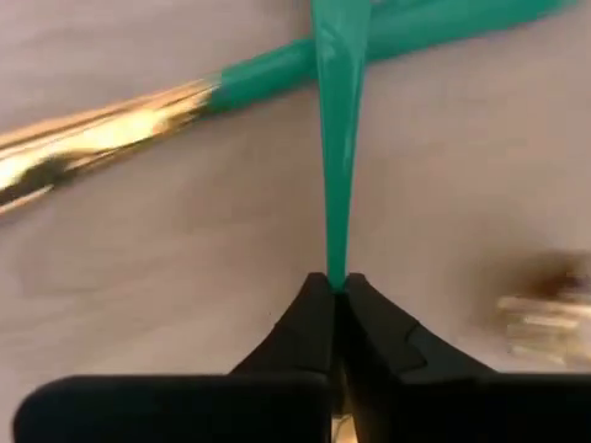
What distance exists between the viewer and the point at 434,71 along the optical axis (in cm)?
11.1

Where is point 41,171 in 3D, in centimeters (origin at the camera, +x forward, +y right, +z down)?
(10.2, -6.6, -1.3)

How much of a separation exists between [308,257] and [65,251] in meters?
0.069

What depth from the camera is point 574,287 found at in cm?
13.6

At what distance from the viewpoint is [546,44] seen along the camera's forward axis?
0.113 metres

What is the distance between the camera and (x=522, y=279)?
0.439ft

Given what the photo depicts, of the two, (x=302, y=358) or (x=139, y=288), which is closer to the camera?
(x=302, y=358)

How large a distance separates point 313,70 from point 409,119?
1.24 inches

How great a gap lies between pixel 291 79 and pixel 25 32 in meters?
0.064

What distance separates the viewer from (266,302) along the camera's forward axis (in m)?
0.123

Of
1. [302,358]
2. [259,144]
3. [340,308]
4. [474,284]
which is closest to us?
[302,358]

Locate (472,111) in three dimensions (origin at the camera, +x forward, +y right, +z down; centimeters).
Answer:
(11.5, 5.1, -3.2)

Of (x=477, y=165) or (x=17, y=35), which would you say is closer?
(x=17, y=35)

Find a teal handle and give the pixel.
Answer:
[335, 185]

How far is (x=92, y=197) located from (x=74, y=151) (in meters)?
0.013

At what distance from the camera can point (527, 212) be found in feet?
0.418

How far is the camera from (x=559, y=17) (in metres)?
0.111

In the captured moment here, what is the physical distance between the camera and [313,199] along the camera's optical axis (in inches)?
4.56
